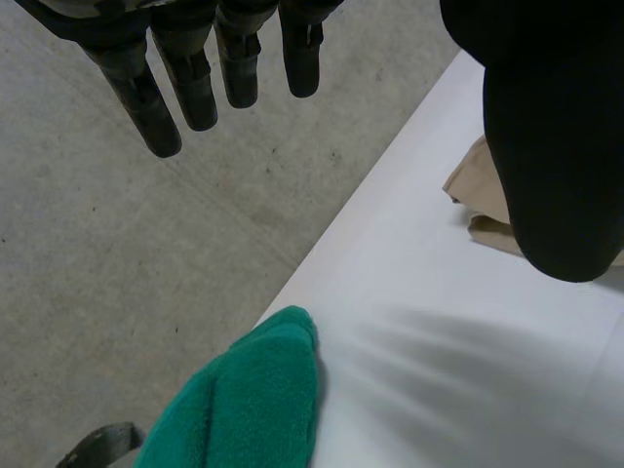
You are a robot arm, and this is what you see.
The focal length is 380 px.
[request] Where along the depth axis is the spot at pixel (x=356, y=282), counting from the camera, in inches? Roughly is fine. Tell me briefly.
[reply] The spot at pixel (x=356, y=282) lies at roughly 17 in from the camera.
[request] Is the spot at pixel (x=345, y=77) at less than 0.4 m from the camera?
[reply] No
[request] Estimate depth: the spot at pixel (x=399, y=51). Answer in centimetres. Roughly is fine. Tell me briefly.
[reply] From the viewpoint of this photo, the spot at pixel (x=399, y=51) is 81 cm away.
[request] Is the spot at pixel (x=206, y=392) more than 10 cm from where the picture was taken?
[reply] Yes
